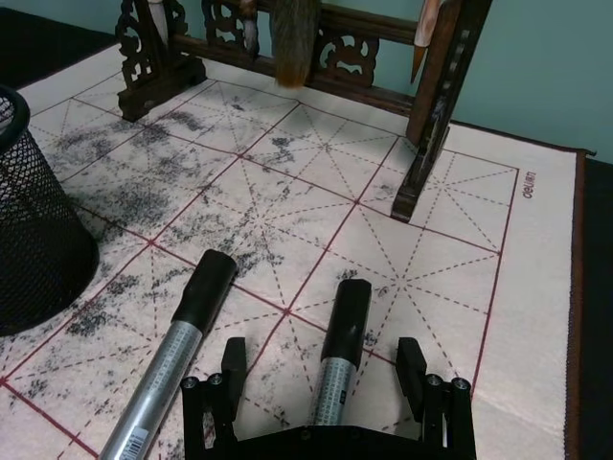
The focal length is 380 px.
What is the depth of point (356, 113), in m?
0.344
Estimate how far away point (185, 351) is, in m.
0.176
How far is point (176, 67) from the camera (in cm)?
34.3
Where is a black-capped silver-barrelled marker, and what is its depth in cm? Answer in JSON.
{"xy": [205, 291], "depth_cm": 19.3}
